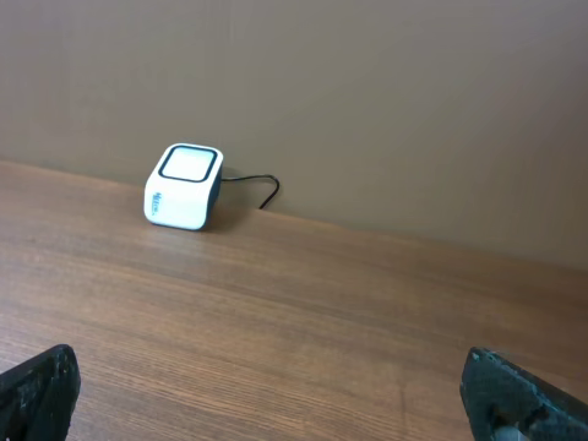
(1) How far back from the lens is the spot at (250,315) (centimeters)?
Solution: 40
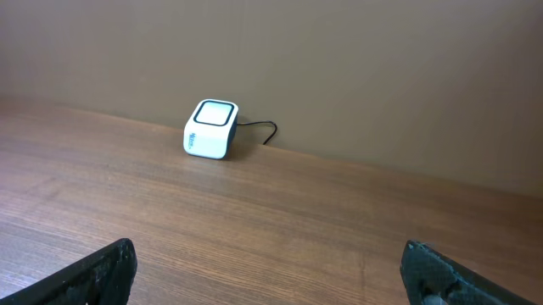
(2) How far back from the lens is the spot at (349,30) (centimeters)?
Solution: 53
